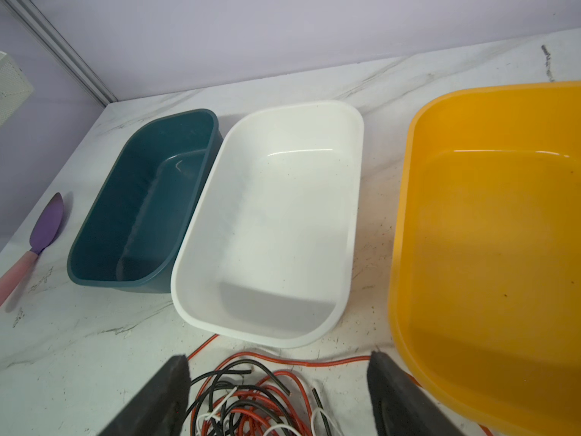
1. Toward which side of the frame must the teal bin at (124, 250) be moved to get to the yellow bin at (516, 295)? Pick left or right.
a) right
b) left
a
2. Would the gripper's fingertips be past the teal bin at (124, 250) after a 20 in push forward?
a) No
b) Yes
b
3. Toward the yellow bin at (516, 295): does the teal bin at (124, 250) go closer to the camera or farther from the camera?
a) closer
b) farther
a
